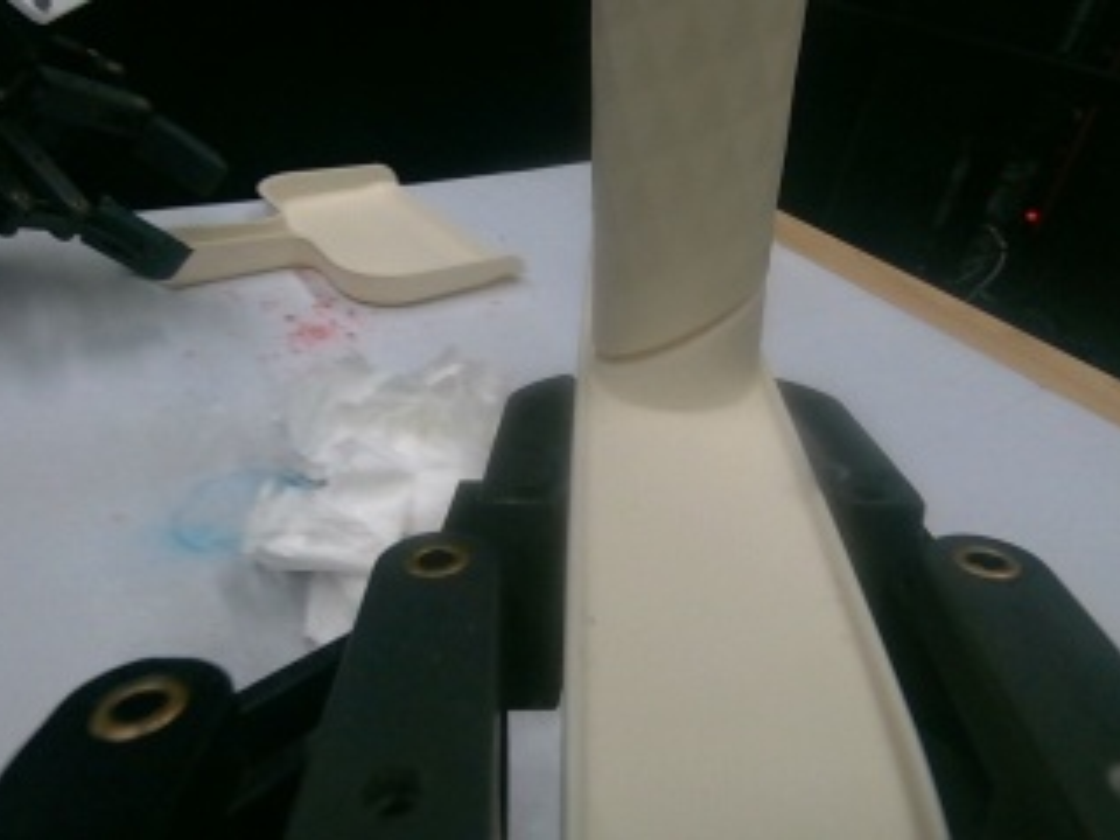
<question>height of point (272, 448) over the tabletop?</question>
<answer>~0.000 metres</answer>
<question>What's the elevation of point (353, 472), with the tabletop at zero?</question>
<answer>~0.018 metres</answer>
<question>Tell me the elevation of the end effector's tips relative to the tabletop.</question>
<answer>~0.132 metres</answer>
